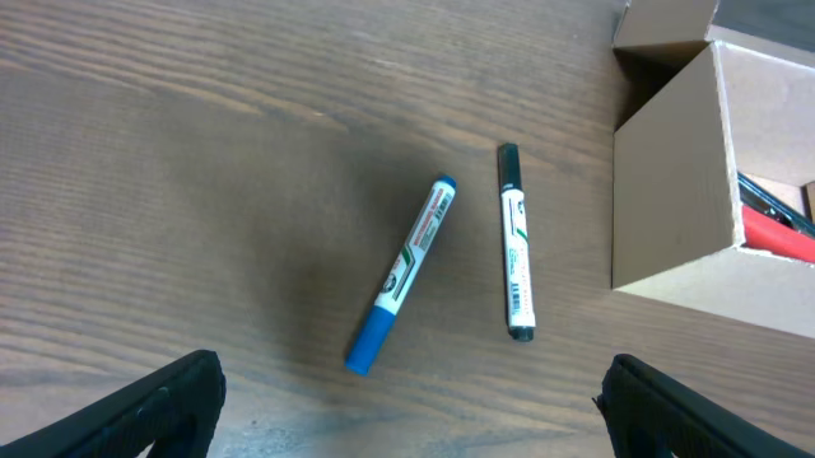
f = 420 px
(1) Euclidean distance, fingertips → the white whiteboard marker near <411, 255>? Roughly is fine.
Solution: That's about 16 centimeters.
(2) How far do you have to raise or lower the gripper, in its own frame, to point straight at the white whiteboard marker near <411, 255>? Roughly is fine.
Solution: Move the gripper 6 centimeters down.
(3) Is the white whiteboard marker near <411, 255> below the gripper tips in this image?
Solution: No.
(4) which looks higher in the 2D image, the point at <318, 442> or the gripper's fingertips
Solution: The gripper's fingertips are higher in the 2D image.
